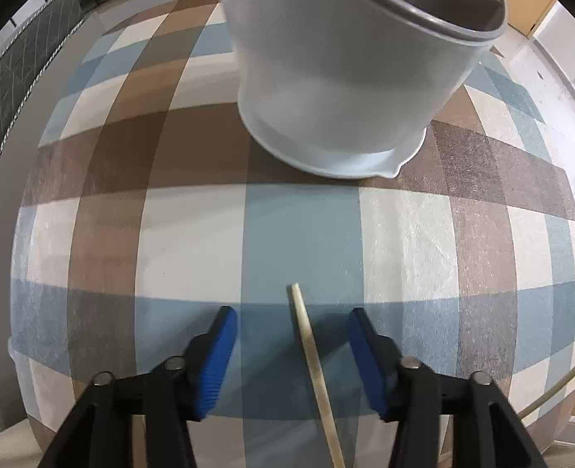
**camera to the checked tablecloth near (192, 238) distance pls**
Around 13.0 cm.

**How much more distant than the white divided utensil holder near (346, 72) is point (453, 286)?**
Around 6.2 cm.

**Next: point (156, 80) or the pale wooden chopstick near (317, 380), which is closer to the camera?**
The pale wooden chopstick near (317, 380).

